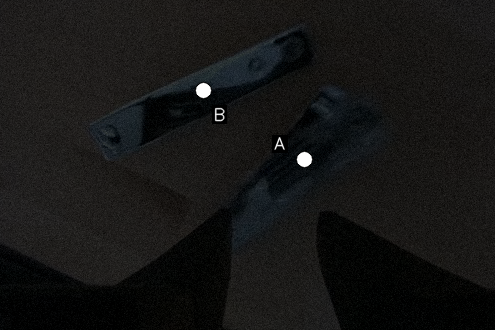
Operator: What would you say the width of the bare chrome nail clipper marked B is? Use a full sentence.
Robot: A grasp on the bare chrome nail clipper marked B requires a jaw opening of about 1.4 centimetres.
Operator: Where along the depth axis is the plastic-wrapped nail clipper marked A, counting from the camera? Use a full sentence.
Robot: The plastic-wrapped nail clipper marked A is at a depth of 10.6 centimetres.
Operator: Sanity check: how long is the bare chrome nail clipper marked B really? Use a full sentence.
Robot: Lengthwise, the bare chrome nail clipper marked B comes in at around 7.8 centimetres.
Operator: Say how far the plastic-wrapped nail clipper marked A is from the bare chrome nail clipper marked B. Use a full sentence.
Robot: The distance of the plastic-wrapped nail clipper marked A from the bare chrome nail clipper marked B is about 4.0 centimetres.
